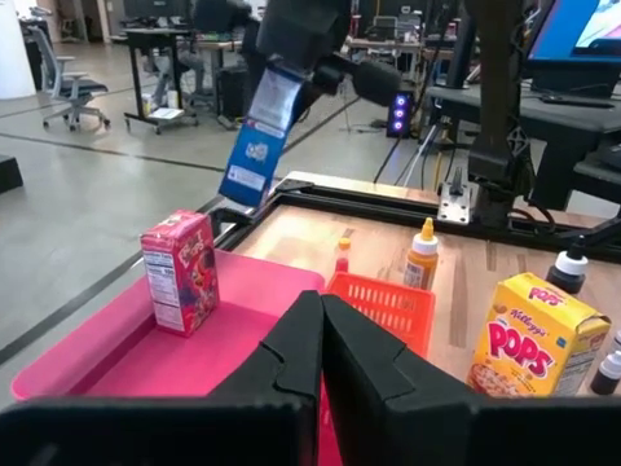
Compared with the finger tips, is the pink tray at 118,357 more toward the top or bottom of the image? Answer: The pink tray at 118,357 is nearer the bottom of the image than the finger tips.
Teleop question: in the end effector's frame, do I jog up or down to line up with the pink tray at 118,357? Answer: In the gripper's own frame, pointing straight at the pink tray at 118,357 requires the gripper to move down.
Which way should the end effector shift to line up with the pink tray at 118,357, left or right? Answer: Pretty sure it's left.
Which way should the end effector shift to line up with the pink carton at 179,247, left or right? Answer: Pretty sure it's left.
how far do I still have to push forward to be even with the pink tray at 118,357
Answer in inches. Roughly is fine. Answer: Still 10 inches.
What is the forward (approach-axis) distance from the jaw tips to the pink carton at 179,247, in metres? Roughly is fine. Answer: Roughly 0.29 metres.
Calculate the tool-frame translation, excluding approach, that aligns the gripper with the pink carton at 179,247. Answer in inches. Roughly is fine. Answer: Move the gripper 4 inches to the left and 4 inches down.
